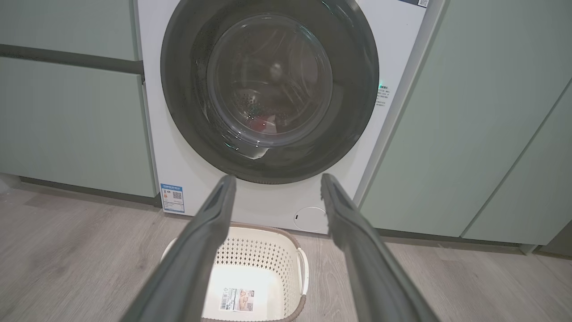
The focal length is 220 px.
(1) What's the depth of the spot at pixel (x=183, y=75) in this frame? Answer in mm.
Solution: 509 millimeters
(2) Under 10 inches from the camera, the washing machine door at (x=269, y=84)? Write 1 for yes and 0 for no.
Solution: 0
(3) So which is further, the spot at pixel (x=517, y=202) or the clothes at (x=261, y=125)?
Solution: the spot at pixel (x=517, y=202)
